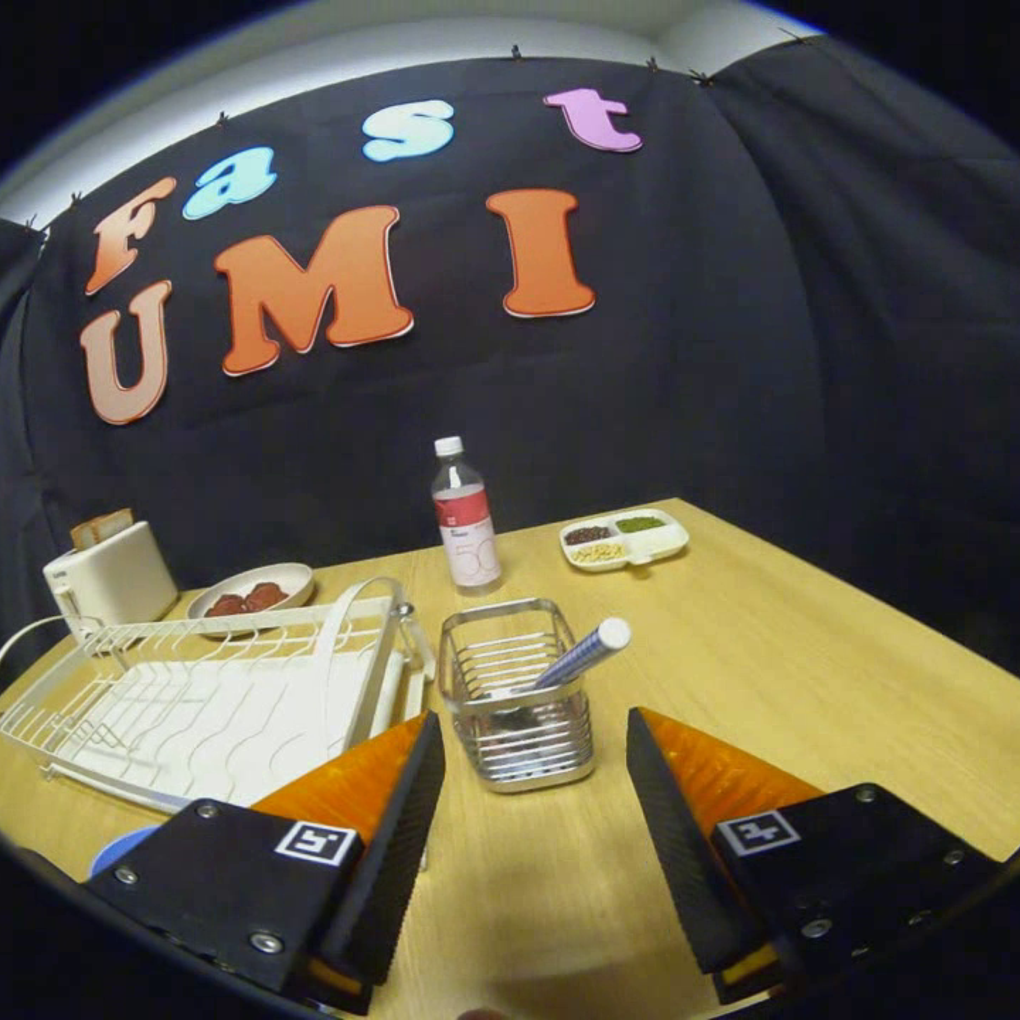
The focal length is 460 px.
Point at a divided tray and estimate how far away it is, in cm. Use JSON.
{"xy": [625, 539], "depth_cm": 54.6}
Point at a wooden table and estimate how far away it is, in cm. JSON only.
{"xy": [808, 679], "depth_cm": 28.2}
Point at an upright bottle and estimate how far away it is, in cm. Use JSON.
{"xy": [463, 517], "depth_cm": 48.2}
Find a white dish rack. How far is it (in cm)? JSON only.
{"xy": [214, 696], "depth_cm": 34.5}
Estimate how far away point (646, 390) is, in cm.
73.8
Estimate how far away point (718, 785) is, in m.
0.090
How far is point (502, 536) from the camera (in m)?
0.693
